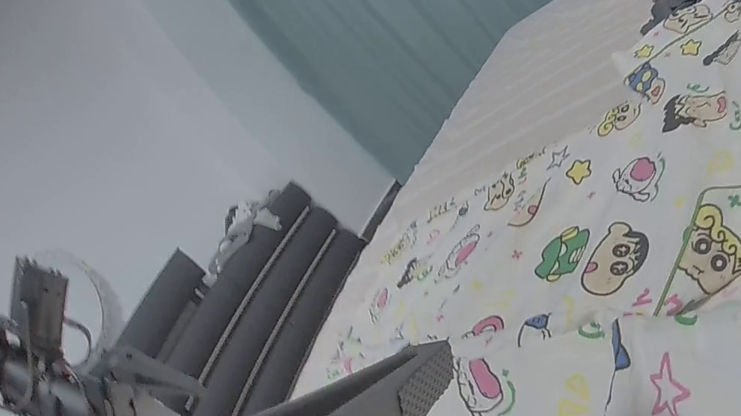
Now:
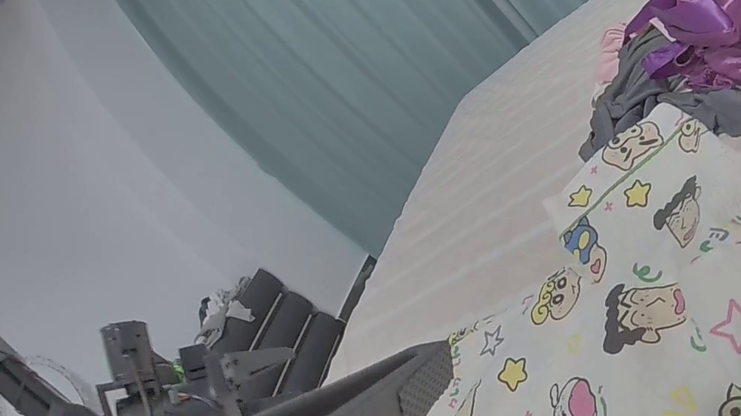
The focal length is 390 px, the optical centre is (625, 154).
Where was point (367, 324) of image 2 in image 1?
[419, 190]
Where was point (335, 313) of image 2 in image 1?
[358, 231]
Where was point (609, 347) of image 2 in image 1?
[668, 129]
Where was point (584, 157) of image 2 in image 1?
[645, 30]
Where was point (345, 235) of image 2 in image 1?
[375, 159]
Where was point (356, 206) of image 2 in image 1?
[389, 132]
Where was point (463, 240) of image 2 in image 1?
[523, 113]
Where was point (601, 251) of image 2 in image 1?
[660, 81]
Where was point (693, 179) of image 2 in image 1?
[735, 34]
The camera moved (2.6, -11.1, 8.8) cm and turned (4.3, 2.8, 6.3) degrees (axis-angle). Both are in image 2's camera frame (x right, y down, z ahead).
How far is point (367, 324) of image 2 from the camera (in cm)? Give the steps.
Match in image 1: (419, 190)
Lens distortion: too large to triangulate
Depth by eye ≈ 48.8 cm
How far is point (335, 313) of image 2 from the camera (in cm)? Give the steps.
Match in image 1: (358, 231)
Lens distortion: too large to triangulate
Depth by eye ≈ 166.6 cm
